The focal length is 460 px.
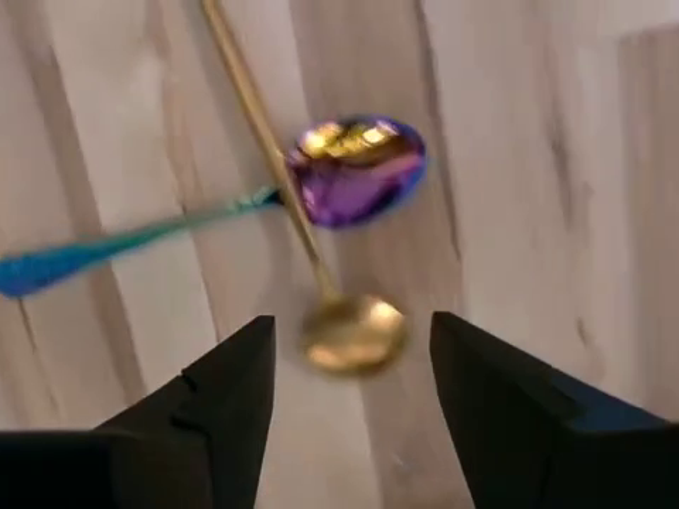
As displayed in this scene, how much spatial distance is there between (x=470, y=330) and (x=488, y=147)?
3.32 inches

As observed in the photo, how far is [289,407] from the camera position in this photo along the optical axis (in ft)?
0.602

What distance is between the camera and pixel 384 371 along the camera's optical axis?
0.177 meters

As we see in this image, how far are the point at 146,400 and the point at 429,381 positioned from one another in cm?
13.0

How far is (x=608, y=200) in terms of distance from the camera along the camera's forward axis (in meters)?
0.157

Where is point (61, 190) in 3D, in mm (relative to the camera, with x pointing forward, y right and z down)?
(175, -111, -26)

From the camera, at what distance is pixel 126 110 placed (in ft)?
0.547

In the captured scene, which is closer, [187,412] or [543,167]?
[187,412]

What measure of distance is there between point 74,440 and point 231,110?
147 millimetres

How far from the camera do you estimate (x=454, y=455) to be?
180 millimetres

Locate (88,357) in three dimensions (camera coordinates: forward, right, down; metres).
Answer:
(0.188, -0.107, 0.044)

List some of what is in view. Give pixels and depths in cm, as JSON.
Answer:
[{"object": "purple bowl", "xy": [360, 171], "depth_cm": 16.1}, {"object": "gold spoon", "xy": [348, 334], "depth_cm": 17.5}]

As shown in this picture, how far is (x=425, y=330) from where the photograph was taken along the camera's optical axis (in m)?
0.172

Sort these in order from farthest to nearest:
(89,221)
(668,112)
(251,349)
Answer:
(89,221), (668,112), (251,349)

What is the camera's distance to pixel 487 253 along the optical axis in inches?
6.48

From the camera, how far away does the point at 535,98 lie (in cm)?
15.4

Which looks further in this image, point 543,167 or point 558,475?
point 543,167

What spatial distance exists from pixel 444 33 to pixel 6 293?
20.1cm
